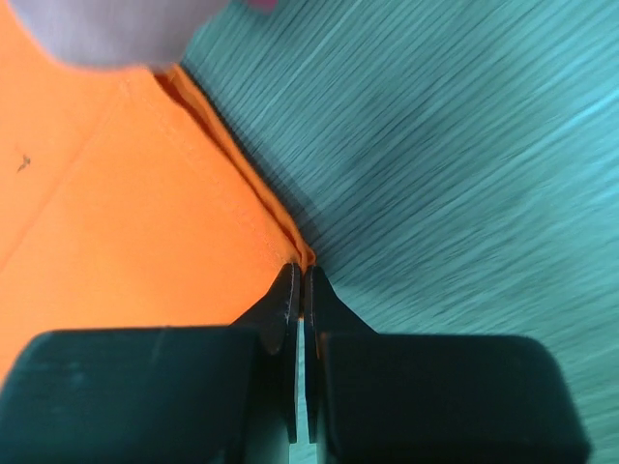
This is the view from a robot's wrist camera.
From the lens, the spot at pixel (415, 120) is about 121mm away.
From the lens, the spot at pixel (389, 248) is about 139mm away.
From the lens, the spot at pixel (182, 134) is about 150mm away.
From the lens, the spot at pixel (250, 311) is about 96mm away.
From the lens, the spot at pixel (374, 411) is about 31mm away.
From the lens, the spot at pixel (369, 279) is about 146mm away.
